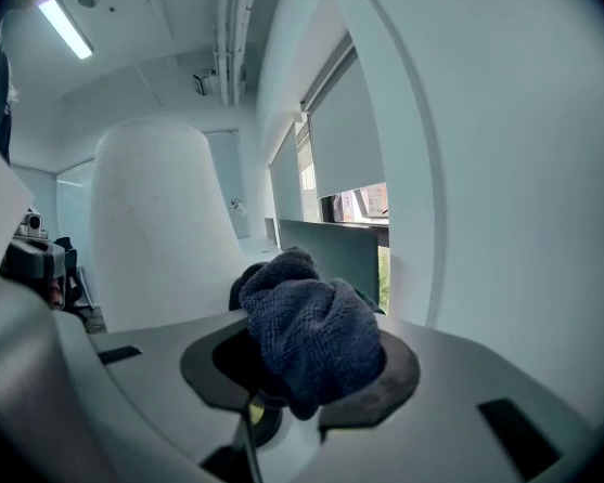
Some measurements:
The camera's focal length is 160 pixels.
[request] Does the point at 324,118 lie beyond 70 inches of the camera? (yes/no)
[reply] No.
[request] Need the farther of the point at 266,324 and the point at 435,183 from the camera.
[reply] point at 435,183
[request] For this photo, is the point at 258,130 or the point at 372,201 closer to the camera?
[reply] point at 372,201
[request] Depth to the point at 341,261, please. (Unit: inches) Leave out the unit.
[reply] 14.4
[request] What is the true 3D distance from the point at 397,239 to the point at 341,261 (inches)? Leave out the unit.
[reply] 5.3
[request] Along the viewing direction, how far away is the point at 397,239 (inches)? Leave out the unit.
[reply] 11.0
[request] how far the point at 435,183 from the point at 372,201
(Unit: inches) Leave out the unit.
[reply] 34.7
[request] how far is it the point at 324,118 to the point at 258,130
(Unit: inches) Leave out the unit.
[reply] 59.4
